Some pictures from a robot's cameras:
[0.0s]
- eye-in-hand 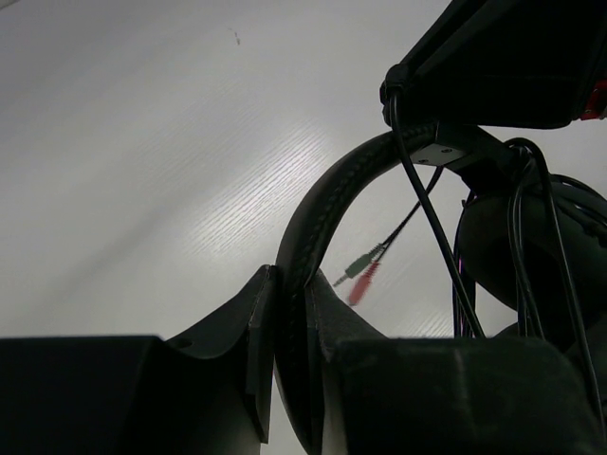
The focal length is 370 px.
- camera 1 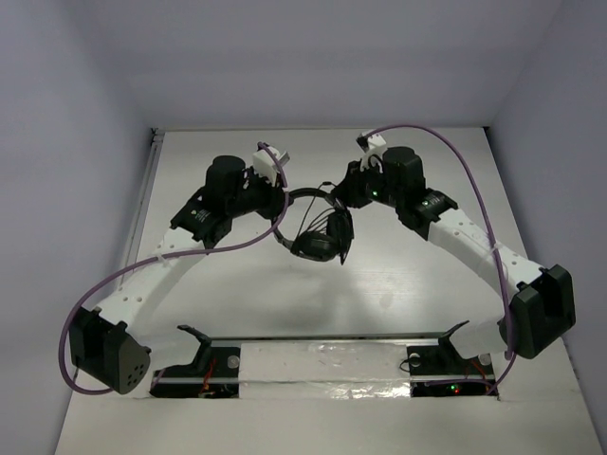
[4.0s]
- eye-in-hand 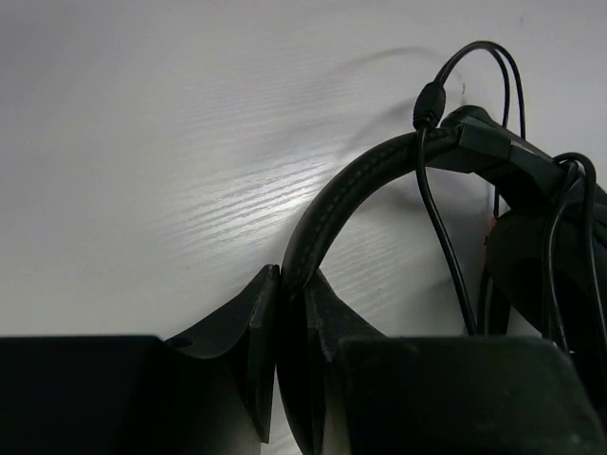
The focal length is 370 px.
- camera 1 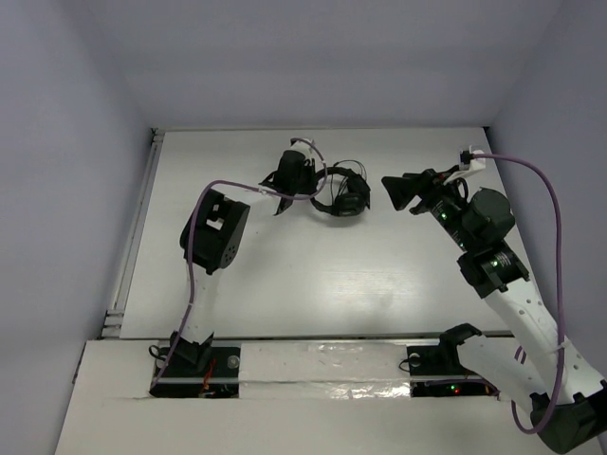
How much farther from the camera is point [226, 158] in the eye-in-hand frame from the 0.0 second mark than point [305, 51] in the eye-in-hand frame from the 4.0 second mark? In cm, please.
22 centimeters
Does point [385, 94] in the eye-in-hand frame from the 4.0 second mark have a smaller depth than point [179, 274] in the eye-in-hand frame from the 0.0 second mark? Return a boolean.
True
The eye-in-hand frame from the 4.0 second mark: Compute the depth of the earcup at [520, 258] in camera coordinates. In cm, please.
16 centimeters
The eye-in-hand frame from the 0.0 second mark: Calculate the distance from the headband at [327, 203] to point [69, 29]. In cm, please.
46 centimeters
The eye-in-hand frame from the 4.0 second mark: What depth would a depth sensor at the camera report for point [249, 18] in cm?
19 centimeters
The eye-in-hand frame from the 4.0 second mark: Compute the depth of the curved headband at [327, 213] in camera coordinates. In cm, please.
12 centimeters
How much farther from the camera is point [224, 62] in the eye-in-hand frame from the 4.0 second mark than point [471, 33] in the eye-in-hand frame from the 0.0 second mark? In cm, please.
4 centimeters
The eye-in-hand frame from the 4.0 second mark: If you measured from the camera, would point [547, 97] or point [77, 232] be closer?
Point [77, 232]
